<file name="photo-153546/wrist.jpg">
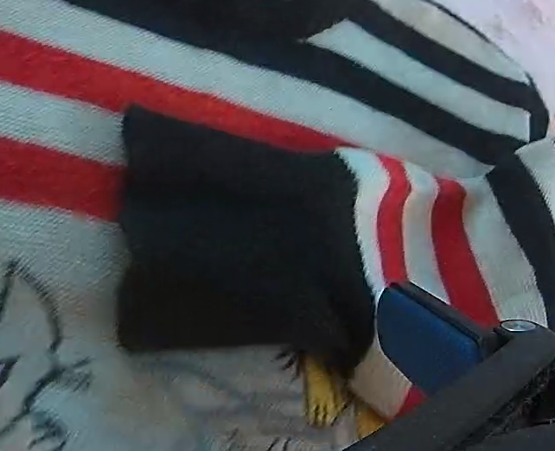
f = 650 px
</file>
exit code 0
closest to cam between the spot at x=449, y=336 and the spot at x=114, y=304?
spot at x=449, y=336
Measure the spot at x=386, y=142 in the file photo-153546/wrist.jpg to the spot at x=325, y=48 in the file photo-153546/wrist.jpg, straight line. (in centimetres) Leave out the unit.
4.6
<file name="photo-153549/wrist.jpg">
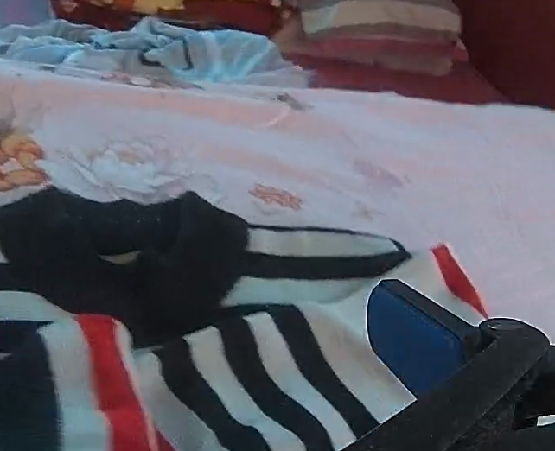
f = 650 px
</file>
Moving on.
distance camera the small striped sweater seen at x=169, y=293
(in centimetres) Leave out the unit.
35.7
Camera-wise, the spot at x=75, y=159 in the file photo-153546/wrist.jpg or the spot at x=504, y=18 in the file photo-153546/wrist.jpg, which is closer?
spot at x=75, y=159 in the file photo-153546/wrist.jpg
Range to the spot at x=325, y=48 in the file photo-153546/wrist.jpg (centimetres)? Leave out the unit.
25.9
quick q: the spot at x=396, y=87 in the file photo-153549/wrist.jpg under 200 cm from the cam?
yes
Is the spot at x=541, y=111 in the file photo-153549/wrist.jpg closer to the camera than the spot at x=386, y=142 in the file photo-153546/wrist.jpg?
no
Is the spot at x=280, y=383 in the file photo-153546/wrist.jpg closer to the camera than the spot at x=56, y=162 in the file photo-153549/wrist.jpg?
yes
